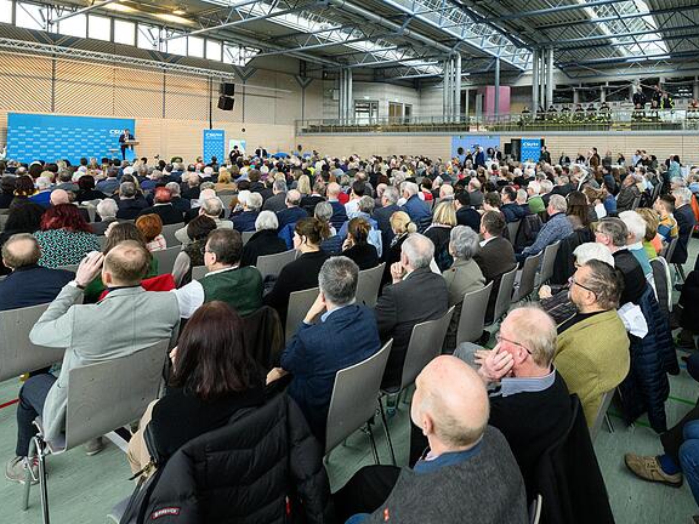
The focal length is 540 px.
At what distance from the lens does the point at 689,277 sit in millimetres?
4657

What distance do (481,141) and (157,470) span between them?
23.0 meters

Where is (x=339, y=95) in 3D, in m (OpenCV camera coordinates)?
(-0.59, -9.36, 30.25)

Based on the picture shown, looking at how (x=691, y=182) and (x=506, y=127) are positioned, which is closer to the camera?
(x=691, y=182)

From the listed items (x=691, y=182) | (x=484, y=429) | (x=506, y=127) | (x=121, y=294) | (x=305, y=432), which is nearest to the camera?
(x=484, y=429)

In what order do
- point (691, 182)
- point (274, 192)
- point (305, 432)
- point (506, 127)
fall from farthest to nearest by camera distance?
point (506, 127) > point (691, 182) > point (274, 192) > point (305, 432)

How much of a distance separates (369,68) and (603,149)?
52.4ft

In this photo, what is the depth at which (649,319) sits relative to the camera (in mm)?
3155

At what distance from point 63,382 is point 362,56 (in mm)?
28114

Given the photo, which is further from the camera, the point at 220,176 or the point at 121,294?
the point at 220,176

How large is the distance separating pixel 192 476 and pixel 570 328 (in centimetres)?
174

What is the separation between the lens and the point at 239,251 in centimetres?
316

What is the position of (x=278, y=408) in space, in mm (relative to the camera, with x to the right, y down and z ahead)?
(-221, 454, 1674)

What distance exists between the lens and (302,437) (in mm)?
1733

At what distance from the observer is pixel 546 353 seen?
189 centimetres

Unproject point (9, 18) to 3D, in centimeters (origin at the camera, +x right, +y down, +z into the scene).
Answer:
(-1081, -772, 1701)

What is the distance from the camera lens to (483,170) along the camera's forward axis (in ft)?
38.0

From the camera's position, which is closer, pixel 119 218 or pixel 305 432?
pixel 305 432

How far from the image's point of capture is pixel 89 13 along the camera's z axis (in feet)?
62.0

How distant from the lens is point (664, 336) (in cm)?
350

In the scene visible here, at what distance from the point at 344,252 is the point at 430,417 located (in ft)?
10.1

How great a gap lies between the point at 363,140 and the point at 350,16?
6868mm

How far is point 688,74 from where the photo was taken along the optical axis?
2809cm
